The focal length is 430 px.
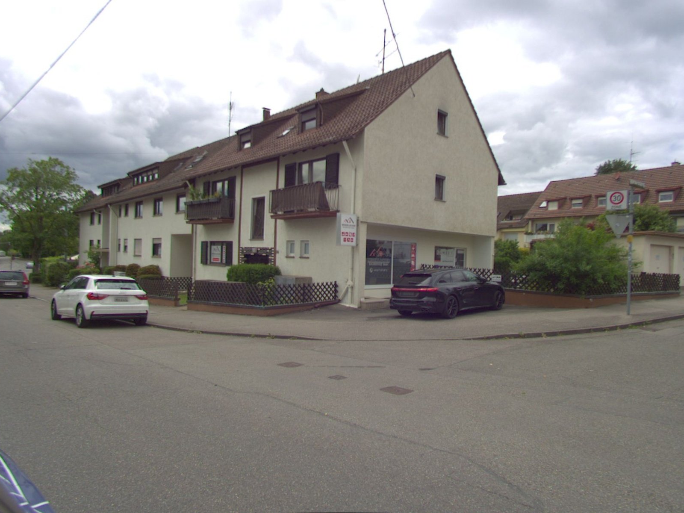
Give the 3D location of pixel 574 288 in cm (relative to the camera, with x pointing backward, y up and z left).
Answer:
(-1515, -110, -827)

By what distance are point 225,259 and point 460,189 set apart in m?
12.2

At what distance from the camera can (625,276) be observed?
1515cm

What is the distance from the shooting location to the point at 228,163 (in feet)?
72.0

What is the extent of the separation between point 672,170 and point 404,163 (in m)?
43.9

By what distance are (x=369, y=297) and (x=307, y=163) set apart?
6.80 m

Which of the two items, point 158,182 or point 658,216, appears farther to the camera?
point 658,216

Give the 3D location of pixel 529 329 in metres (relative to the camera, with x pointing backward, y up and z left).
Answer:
(-10.02, -1.66, -4.40)

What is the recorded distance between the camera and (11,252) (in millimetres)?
50541

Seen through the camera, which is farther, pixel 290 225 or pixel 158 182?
pixel 158 182

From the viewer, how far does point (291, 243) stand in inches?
718

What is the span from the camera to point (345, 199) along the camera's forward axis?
15.7 metres

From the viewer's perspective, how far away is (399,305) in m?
13.5

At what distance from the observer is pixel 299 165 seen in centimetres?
1802

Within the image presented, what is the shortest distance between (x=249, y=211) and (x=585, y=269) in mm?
14297

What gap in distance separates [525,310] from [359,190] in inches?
262

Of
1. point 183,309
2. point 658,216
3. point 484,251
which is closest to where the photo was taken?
point 183,309

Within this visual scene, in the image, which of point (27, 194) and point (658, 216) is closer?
point (658, 216)

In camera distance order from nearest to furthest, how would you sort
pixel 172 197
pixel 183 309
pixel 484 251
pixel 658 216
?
pixel 183 309
pixel 484 251
pixel 172 197
pixel 658 216

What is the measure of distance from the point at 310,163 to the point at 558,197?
150 ft

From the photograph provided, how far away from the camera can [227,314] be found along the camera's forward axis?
12079 mm

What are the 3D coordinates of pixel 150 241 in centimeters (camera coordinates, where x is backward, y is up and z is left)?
(-2973, 103, 1334)

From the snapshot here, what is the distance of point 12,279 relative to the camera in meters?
22.8
